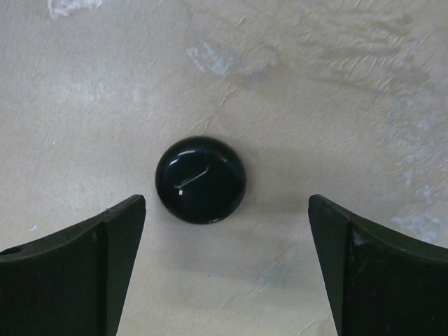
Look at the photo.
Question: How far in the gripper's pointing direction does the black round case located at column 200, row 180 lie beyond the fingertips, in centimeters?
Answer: 0.6 centimeters

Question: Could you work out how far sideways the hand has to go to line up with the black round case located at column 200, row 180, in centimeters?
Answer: 1.4 centimeters left

